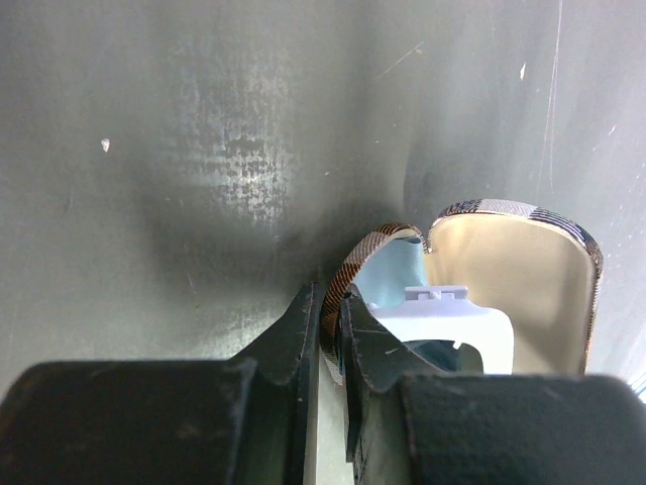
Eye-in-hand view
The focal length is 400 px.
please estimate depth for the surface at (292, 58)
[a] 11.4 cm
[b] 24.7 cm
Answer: a
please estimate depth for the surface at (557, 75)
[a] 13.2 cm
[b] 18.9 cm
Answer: b
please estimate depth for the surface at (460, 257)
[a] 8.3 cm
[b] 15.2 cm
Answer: b
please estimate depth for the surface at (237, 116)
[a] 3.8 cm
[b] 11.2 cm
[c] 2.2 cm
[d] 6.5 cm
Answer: b
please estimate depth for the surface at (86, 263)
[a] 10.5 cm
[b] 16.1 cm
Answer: a
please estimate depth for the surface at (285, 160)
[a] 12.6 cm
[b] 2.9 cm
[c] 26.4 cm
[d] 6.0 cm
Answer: a
